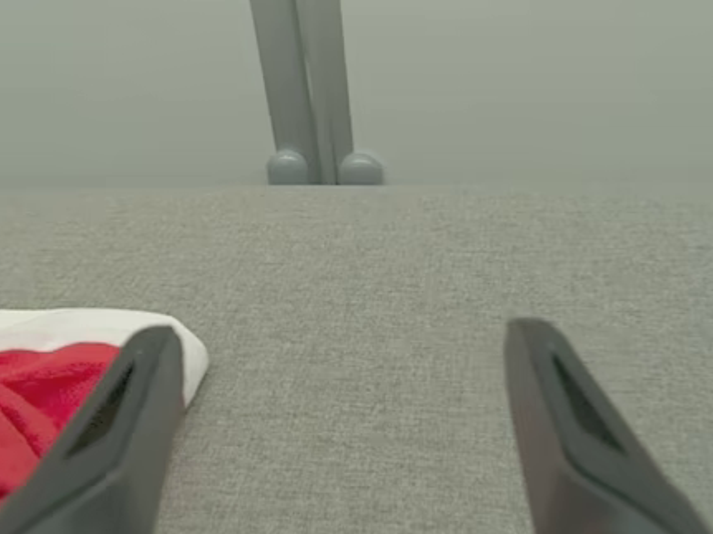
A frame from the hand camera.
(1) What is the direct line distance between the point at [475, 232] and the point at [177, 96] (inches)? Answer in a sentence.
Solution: The distance of the point at [475, 232] from the point at [177, 96] is about 17.3 inches.
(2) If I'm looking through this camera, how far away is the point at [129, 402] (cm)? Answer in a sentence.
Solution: The camera sees the point at [129, 402] at a depth of 9.2 centimeters.
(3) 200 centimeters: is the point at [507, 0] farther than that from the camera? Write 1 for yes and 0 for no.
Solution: 0
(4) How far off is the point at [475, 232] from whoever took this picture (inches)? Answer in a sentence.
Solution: In camera coordinates, the point at [475, 232] has a depth of 15.1 inches.
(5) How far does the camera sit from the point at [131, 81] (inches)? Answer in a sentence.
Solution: The point at [131, 81] lies at roughly 29.0 inches from the camera.
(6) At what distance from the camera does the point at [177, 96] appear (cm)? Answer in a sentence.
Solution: The estimated depth of the point at [177, 96] from the camera is 73.9 centimeters.
